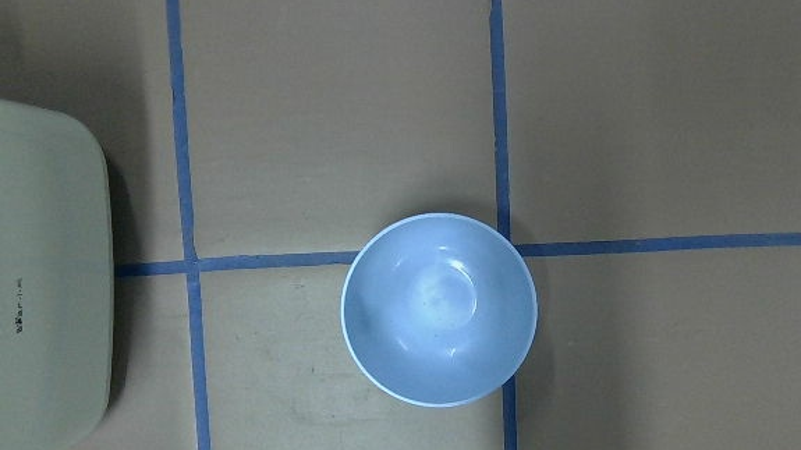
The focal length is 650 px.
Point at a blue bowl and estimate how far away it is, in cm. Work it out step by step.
Position in the image: (438, 301)
Edge pixels: (341, 309), (537, 309)
Span in pixels = 537 − 341 = 196 px
Physical span ≈ 14.2 cm
Distance = focal length × physical span ÷ span in pixels = 650 × 14.2 ÷ 196 = 47.1 cm
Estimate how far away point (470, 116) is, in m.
0.493
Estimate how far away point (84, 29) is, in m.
0.489
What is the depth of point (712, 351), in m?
0.500
